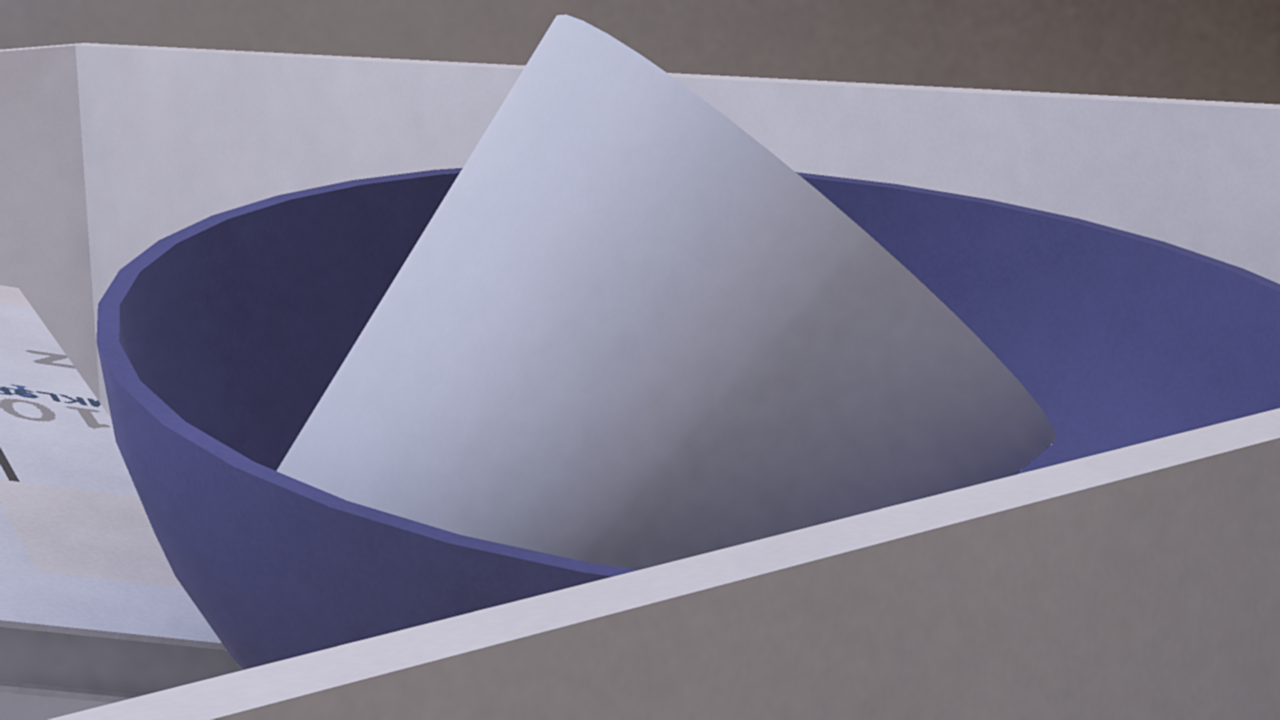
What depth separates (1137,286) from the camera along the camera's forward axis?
1.544ft

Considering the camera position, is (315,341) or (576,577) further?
(315,341)

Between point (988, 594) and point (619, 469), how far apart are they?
0.451ft

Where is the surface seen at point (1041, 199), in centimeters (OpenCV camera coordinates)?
(7.9, -3.1, 55.9)

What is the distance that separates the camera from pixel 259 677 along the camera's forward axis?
177mm

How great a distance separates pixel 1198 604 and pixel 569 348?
0.433 ft

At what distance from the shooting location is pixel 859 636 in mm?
205

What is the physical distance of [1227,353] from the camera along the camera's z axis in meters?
0.46

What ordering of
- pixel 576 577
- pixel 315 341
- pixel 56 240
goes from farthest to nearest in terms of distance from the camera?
pixel 56 240, pixel 315 341, pixel 576 577

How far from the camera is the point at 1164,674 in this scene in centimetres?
23.0

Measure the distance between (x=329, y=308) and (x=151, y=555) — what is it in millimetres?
50

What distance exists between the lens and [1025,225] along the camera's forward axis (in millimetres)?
482

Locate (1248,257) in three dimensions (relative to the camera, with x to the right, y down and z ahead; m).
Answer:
(0.112, -0.019, 0.523)

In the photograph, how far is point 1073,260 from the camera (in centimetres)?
47.8

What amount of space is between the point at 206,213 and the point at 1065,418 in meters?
0.37

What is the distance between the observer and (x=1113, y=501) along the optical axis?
22.3 cm

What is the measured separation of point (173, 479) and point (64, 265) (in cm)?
49.1

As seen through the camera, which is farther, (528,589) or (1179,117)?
(1179,117)

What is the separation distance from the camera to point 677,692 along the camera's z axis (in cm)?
19.4

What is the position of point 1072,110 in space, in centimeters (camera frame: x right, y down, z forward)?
(8.3, -4.8, 54.9)

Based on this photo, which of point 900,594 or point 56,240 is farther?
point 56,240

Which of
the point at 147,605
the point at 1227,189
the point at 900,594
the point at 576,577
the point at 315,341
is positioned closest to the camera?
the point at 900,594

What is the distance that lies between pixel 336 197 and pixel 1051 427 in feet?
0.47
